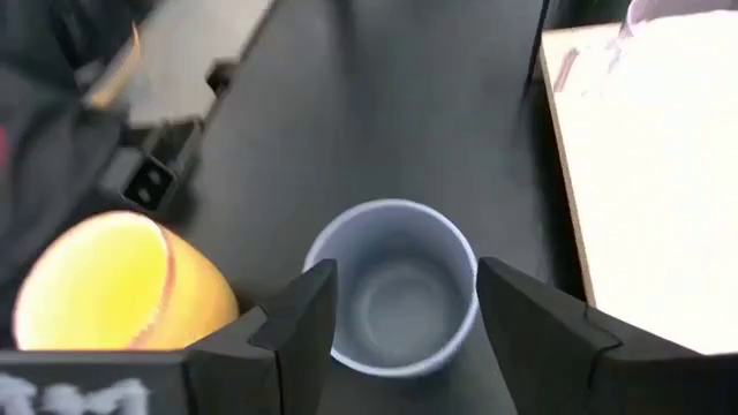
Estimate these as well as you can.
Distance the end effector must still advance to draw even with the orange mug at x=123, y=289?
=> roughly 0.099 m
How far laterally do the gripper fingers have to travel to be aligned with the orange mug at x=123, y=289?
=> 0.160 m to the left
